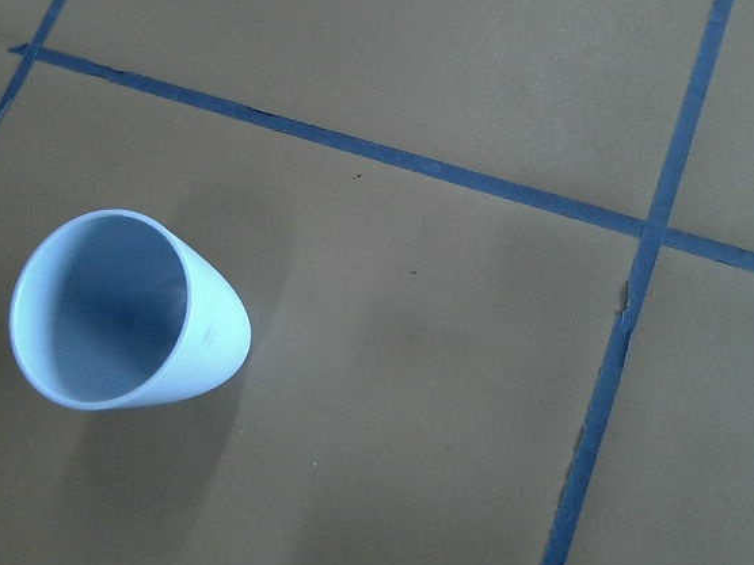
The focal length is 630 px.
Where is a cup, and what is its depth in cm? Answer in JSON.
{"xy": [125, 320], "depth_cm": 32.0}
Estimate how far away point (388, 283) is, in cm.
33.6
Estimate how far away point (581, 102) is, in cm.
34.5
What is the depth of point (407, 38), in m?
0.372
